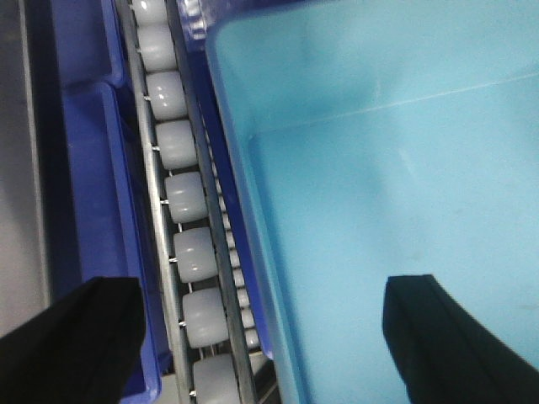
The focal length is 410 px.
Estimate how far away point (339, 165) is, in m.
0.268
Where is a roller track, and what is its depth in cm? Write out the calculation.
Pixel: (181, 194)
Opposite edges: (150, 207), (219, 196)
Size in the image = sqrt((219 - 150)^2 + (207 - 196)^2) = 70 px
Actual size ≈ 4.5 cm
Distance from the camera = focal length * actual size / size in the image = 410 * 4.5 / 70 = 26.4 cm
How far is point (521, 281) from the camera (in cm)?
25.4
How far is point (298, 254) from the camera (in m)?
0.253
